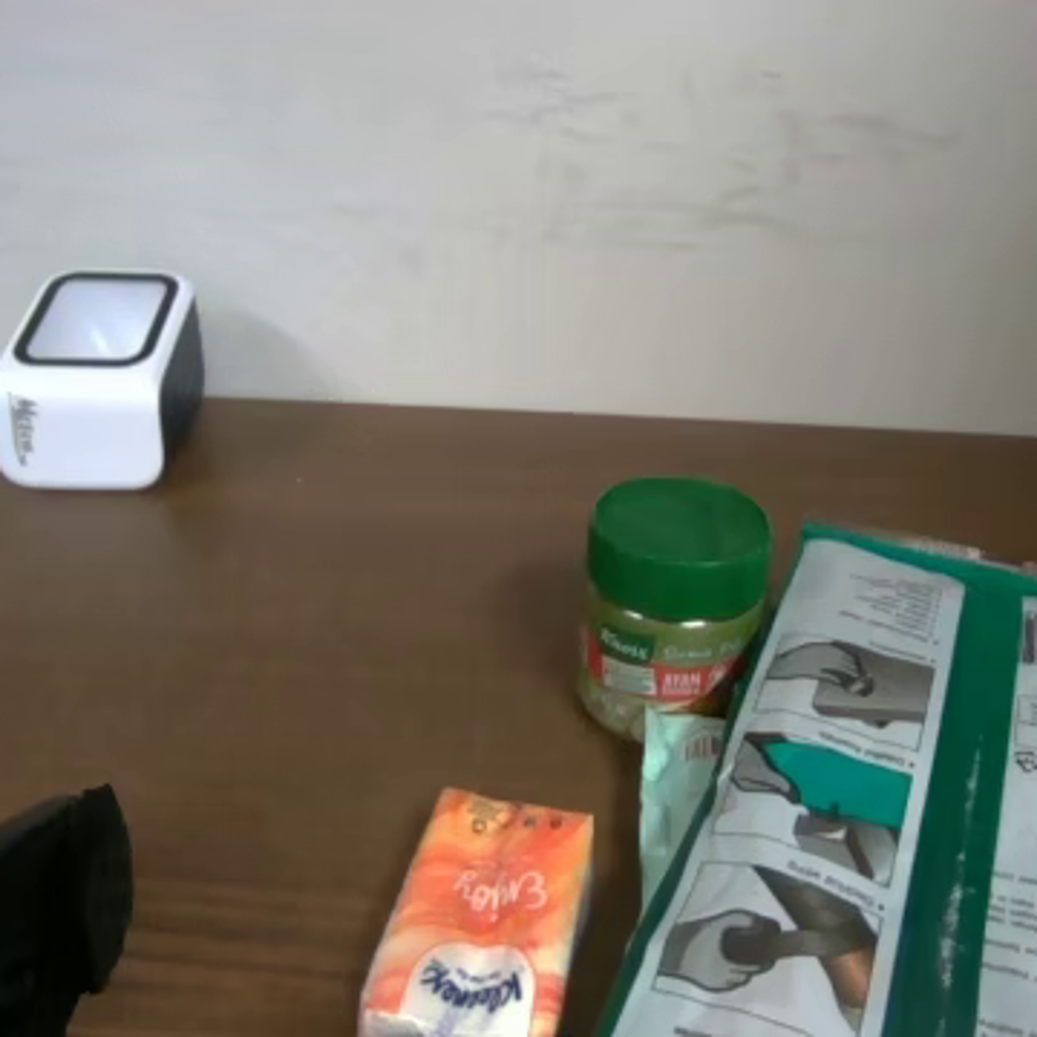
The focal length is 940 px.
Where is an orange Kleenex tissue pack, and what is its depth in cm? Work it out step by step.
Pixel: (468, 975)
Opposite edges: (395, 909), (570, 944)
Span in the image = √((570 − 395)² + (944 − 909)²) = 178 px
True span ≈ 4.9 cm
Distance = focal length × true span ÷ span in the image = 940 × 4.9 ÷ 178 = 25.9 cm
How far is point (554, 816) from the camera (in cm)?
28.6
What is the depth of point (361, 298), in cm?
59.4
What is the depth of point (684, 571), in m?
0.309
